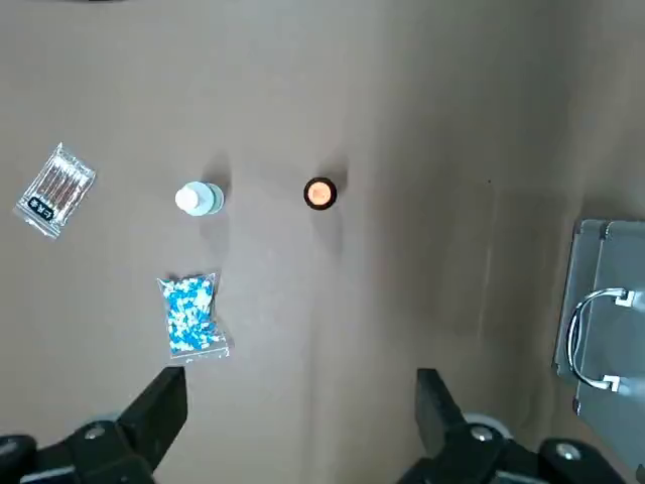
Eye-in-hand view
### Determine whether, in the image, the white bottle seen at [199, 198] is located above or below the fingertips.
Above

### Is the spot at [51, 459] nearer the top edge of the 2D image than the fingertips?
No

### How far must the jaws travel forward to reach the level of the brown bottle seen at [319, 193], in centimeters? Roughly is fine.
~35 cm

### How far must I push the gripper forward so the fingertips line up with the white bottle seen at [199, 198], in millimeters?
~364 mm

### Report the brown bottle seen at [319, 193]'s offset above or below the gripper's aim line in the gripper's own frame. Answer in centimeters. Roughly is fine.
8 cm up

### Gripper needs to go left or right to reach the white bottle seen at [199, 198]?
Left

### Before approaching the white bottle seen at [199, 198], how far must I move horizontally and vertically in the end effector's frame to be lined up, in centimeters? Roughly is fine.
16 cm left / 7 cm up

